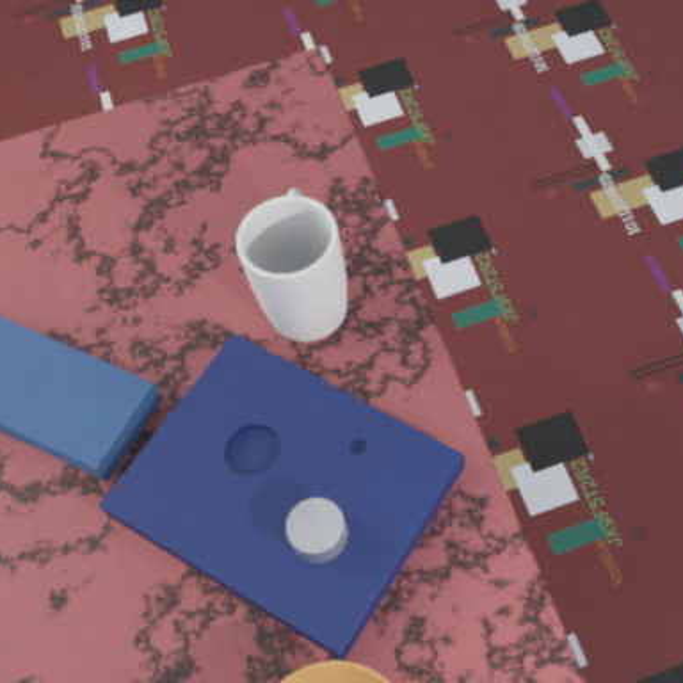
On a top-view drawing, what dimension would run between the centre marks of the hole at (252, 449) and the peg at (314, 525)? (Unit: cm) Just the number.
8.6
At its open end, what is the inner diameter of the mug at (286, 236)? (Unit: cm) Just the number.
6.7
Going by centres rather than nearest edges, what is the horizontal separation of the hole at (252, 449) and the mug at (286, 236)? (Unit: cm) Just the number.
14.0
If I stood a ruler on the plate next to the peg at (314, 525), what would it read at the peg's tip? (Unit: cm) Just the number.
2.1
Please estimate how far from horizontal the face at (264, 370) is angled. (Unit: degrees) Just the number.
0
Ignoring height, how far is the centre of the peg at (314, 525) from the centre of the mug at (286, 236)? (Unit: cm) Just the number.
20.6
